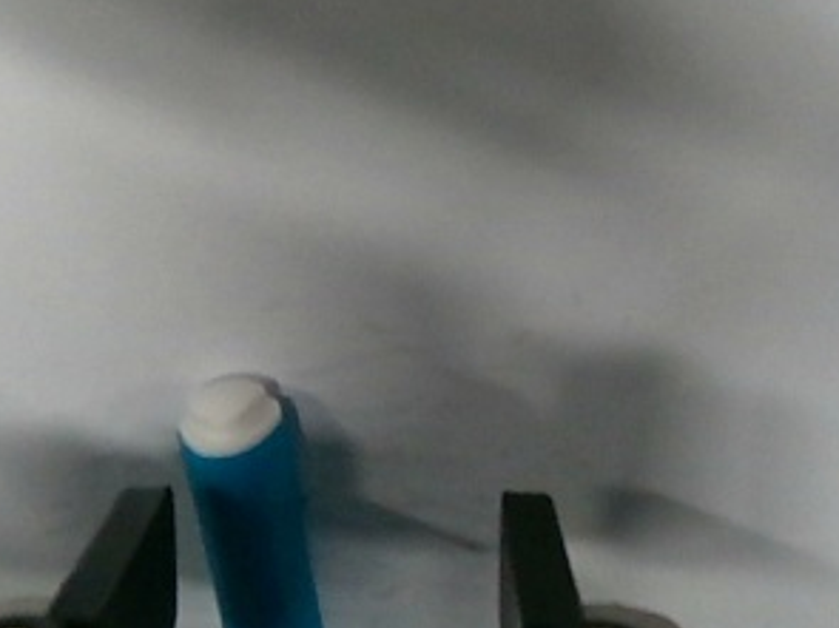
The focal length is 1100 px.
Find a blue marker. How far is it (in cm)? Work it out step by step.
Pixel: (243, 436)
Endpoints: (219, 615), (317, 600)
Size in pixels = sqrt((317 - 219)^2 + (615 - 600)^2) = 99 px
True size: about 1.5 cm
Distance from the camera = focal length * true size / size in pixels = 1100 * 1.5 / 99 = 16.7 cm
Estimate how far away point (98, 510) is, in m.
0.177
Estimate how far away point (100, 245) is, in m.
0.164
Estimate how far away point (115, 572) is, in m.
0.132
